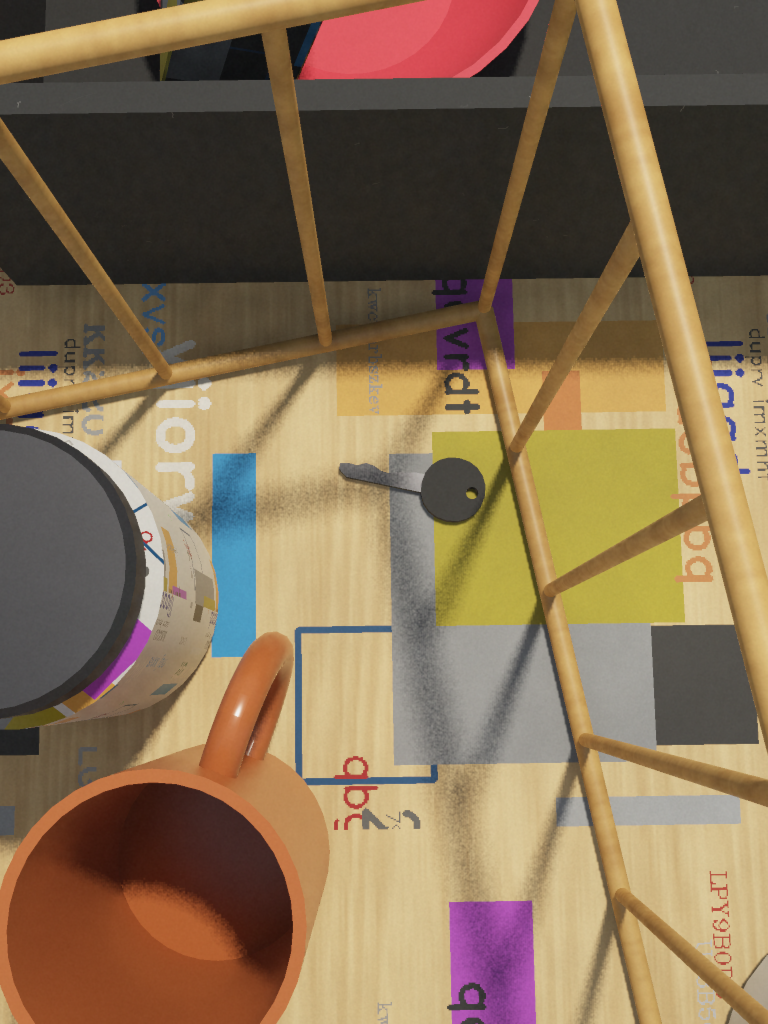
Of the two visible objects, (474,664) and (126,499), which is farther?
(474,664)

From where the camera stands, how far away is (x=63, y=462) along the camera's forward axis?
0.265 metres

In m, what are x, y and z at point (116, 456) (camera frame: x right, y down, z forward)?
(-0.089, -0.019, 0.388)

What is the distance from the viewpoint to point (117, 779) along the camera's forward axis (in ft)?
0.860

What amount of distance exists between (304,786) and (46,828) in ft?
0.380

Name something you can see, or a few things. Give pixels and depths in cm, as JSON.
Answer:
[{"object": "key", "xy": [432, 485], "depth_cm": 38.3}]

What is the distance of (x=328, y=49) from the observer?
1.313ft

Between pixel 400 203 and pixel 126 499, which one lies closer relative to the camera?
pixel 126 499

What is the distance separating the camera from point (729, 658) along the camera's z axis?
0.379m

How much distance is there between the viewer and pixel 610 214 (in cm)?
34.2

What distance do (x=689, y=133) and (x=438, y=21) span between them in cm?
14.5

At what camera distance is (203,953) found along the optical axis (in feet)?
1.186

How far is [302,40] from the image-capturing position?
32.1 cm

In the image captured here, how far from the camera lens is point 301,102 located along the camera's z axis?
27.7 cm

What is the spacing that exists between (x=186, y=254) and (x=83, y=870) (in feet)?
0.617

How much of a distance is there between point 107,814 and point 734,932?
198 mm

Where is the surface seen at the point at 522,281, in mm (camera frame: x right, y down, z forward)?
(47, -79, 397)

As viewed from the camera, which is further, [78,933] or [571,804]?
[571,804]
